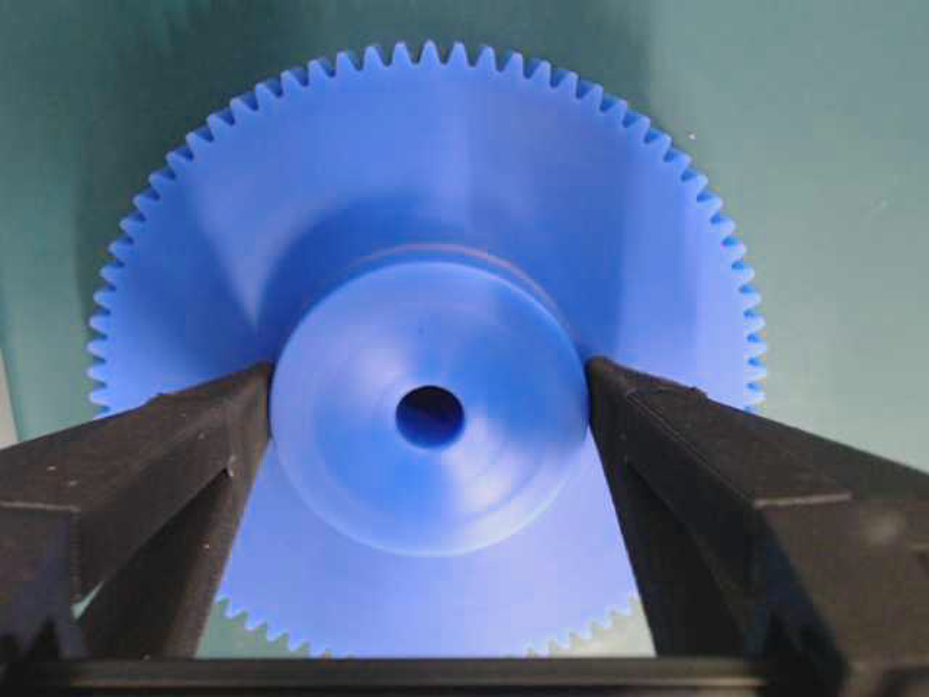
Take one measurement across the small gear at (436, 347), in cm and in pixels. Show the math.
Actual size ≈ 12.9 cm
Edges: (267, 81), (606, 614)
Size in pixels = √((606 - 267)² + (614 - 81)²) = 632 px
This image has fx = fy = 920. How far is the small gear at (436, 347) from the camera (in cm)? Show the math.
Depth = focal length · actual size / size in pixels = 920 · 12.9 / 632 = 18.8 cm
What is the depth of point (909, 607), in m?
0.085
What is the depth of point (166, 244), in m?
0.168
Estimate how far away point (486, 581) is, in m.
0.195
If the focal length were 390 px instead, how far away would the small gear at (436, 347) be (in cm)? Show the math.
Depth = focal length · actual size / size in pixels = 390 · 12.9 / 632 = 8.0 cm
